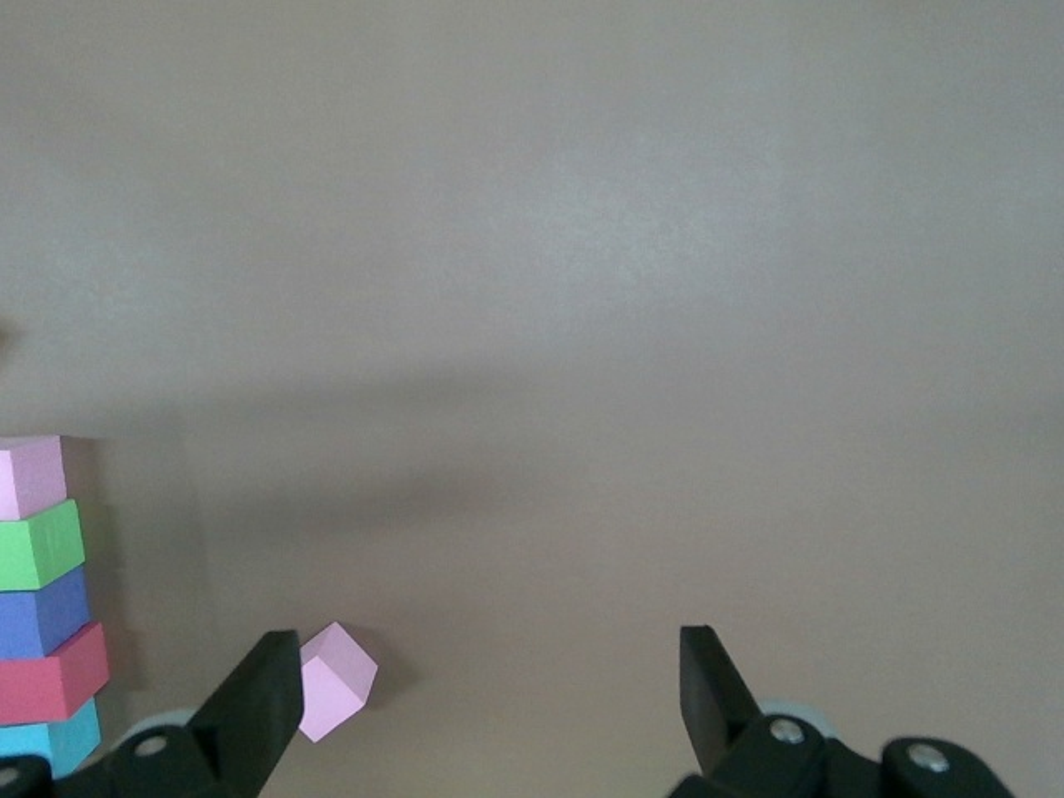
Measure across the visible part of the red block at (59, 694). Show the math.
Real span ≈ 5.6 cm
Endpoints: (43, 658), (69, 717)
Apparent span = √((69 - 43)² + (717 - 658)²) = 64 px
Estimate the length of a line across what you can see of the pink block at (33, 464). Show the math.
Real span ≈ 6.4 cm
Endpoints: (33, 438), (33, 514)
Apparent span = 514 - 438 = 76 px
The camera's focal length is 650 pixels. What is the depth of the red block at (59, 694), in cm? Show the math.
Depth = focal length · real span / apparent span = 650 · 5.6 / 64 = 56.9 cm
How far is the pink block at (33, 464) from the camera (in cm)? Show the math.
Depth = focal length · real span / apparent span = 650 · 6.4 / 76 = 54.7 cm
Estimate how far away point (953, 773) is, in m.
0.092
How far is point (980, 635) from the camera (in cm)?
62.6
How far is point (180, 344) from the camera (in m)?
0.562
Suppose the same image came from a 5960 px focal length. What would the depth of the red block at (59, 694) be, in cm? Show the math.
Depth = focal length · real span / apparent span = 5960 · 5.6 / 64 = 521.5 cm
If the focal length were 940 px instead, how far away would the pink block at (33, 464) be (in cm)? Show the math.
Depth = focal length · real span / apparent span = 940 · 6.4 / 76 = 79.2 cm
